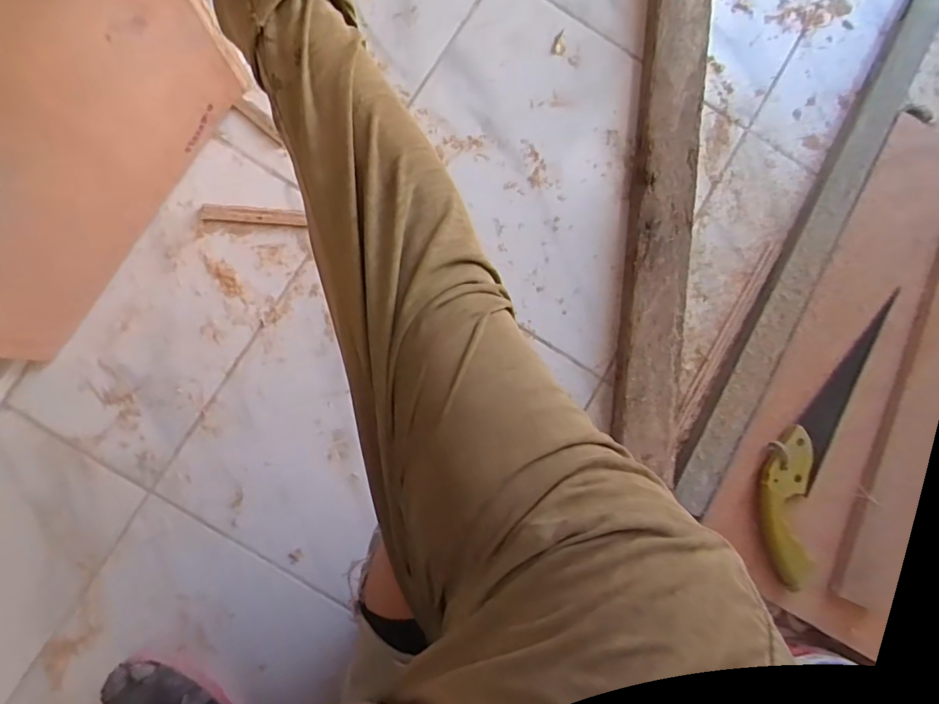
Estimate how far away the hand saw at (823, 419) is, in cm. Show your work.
Opposite edges: (890, 297), (798, 591)
Physical size ≈ 39.0 cm
Size in the image = √((890 − 798)² + (591 − 297)²) = 308 px
Focal length ≈ 530 px
Distance from the camera = focal length × physical size / size in the image = 530 × 39.0 / 308 = 67.1 cm
